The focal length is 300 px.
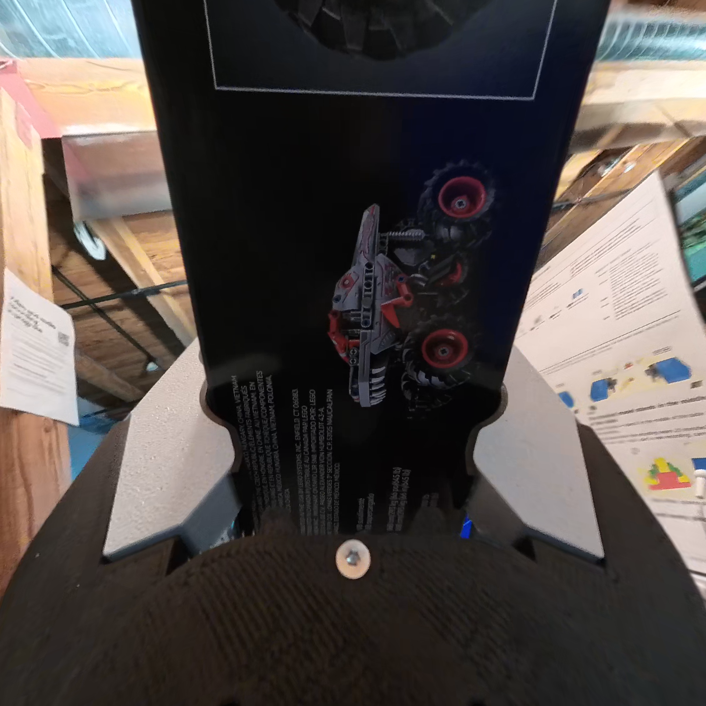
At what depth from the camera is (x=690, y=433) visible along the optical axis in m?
0.277

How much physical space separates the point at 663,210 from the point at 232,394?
50.3 centimetres

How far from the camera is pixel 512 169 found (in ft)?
0.207

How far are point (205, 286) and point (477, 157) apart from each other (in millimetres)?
67

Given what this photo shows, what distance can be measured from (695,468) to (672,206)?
28.6 centimetres

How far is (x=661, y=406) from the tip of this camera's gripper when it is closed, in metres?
0.357

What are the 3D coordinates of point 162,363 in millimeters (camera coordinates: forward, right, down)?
(4647, -2991, 159)

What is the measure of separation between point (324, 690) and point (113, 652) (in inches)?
1.14

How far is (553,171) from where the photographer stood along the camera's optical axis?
6.4 centimetres

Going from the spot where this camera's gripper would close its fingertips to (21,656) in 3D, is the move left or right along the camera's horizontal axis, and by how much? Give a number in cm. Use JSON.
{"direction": "left", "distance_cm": 4.8}

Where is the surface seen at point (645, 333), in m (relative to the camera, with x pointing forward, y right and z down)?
(0.329, 0.325, -0.021)

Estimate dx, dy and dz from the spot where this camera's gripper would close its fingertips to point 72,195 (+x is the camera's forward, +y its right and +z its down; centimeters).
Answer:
(114.9, -123.2, -67.8)

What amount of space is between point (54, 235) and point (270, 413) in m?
3.387

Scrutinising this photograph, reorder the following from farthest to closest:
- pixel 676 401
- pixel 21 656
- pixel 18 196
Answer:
1. pixel 18 196
2. pixel 676 401
3. pixel 21 656

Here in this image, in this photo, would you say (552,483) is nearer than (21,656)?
No

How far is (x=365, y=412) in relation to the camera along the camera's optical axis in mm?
87

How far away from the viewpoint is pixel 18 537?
675 millimetres

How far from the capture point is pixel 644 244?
356 millimetres

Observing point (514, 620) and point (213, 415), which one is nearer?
point (514, 620)

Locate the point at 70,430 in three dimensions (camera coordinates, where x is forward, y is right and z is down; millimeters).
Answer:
(4193, -3995, 1101)

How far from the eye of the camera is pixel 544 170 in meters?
0.064

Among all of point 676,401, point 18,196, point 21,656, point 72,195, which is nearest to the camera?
point 21,656

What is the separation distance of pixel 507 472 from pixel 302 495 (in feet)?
0.214

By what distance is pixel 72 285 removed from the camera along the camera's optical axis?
2.743 metres

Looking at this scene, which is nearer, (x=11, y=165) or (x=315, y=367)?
(x=315, y=367)

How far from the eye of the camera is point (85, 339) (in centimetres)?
352.1

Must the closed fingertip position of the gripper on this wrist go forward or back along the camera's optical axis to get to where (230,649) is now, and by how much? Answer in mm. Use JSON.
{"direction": "back", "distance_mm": 112}
